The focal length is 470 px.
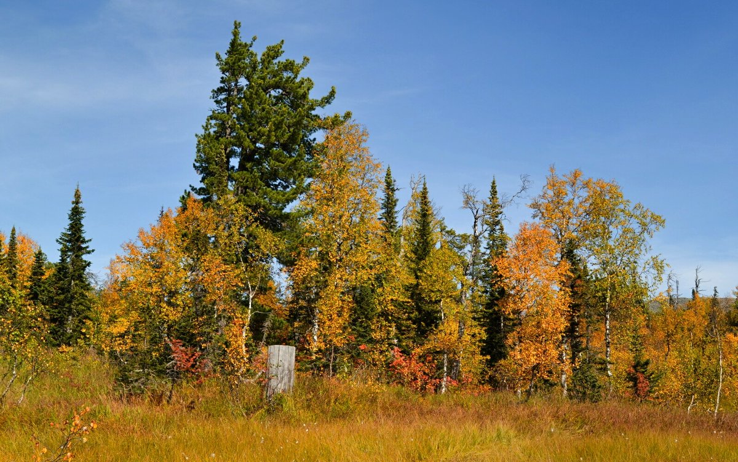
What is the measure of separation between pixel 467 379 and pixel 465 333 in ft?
19.1

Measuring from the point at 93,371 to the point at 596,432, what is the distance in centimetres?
1948

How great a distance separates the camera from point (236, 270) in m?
20.1

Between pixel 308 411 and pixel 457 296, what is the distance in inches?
1053

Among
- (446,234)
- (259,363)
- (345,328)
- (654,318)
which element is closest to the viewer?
(259,363)

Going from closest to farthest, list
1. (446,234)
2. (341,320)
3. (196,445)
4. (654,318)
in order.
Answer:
(196,445) < (341,320) < (446,234) < (654,318)

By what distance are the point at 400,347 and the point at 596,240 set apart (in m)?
14.2

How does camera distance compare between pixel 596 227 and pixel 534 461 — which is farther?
pixel 596 227

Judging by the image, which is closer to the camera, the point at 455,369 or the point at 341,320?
the point at 341,320

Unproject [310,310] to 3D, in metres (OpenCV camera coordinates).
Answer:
(-2.72, 3.74, 21.88)

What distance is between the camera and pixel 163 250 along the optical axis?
26.3 metres

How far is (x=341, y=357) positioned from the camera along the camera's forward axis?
2144 centimetres

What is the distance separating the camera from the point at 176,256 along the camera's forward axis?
2402 cm

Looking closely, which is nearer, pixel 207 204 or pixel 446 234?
pixel 207 204

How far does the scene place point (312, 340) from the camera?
820 inches

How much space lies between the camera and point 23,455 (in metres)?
6.81

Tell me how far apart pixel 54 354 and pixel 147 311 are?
484 cm

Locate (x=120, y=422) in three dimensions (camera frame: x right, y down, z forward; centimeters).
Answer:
(-455, 350, 854)

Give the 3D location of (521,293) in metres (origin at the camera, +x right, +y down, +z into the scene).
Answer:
(7.79, 3.20, 23.81)

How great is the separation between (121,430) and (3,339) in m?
5.23

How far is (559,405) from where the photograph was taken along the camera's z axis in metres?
12.9

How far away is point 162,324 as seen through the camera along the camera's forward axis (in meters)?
22.2

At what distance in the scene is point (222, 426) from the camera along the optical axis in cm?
805
